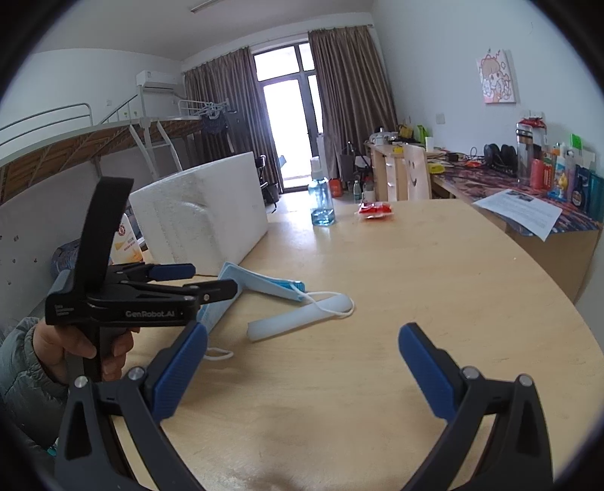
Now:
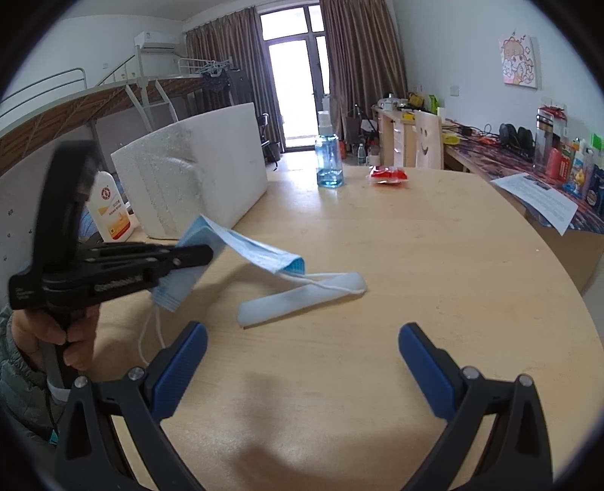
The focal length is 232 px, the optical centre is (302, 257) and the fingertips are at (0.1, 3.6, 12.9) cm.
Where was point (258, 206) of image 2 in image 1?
[260, 245]
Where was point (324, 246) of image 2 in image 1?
[319, 276]
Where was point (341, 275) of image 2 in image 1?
[334, 298]
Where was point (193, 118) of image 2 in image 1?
[203, 166]
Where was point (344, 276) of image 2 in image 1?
[336, 300]
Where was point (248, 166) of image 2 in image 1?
[251, 210]
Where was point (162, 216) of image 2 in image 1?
[176, 254]
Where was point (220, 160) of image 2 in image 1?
[227, 205]
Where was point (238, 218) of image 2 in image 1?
[243, 256]
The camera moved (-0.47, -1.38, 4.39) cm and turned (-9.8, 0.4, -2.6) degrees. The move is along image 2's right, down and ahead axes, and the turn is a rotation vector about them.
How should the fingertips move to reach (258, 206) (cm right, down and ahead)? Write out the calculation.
In image 1: (260, 245)
Lens distortion: small
With the camera's turn undone = (260, 245) rotated by (9.8, -0.4, 2.6) degrees = (259, 202)
Parallax in y = 202 - 206 = -4 px, too small to triangulate
Estimated depth ~ 35.1 cm
Right of the camera ~ -7.0 cm
Down from the camera ~ -7.9 cm
Offset = (right, down, depth) - fingertips = (-7.0, -7.9, 35.1) - (0.1, 3.6, 12.9) = (-7.1, -11.5, 22.2) cm
Would the fingertips close on that exact spot? no
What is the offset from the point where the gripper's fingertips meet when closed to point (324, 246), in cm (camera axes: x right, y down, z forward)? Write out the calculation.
In image 1: (319, 276)
Lens distortion: small
With the camera's turn undone = (319, 276) rotated by (9.8, -0.4, 2.6) degrees = (317, 237)
Parallax in y = 237 - 246 = -9 px, too small to triangulate
Estimated depth ~ 25.0 cm
Right of the camera = (x - centre x) * depth / focal length = (324 - 302) * 25.0 / 232 = 2.4 cm
Down from the camera = (y - centre y) * depth / focal length = (246 - 257) * 25.0 / 232 = -1.2 cm
Offset = (right, down, depth) - fingertips = (2.4, -1.2, 25.0) - (0.1, 3.6, 12.9) = (2.3, -4.8, 12.1) cm
Would the fingertips close on that exact spot? no
